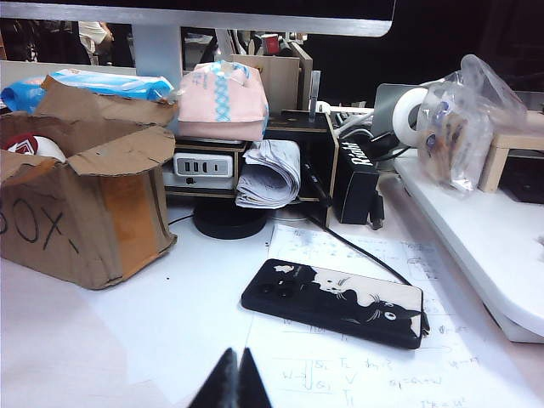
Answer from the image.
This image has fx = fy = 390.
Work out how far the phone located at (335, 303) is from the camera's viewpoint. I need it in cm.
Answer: 36.7 cm
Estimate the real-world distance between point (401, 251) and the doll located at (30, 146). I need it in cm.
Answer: 44.7 cm
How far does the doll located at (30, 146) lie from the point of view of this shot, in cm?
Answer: 41.9 cm
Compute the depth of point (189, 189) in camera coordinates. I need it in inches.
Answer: 20.5 in
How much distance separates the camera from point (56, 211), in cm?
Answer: 35.9 cm
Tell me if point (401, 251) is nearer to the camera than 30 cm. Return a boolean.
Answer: false
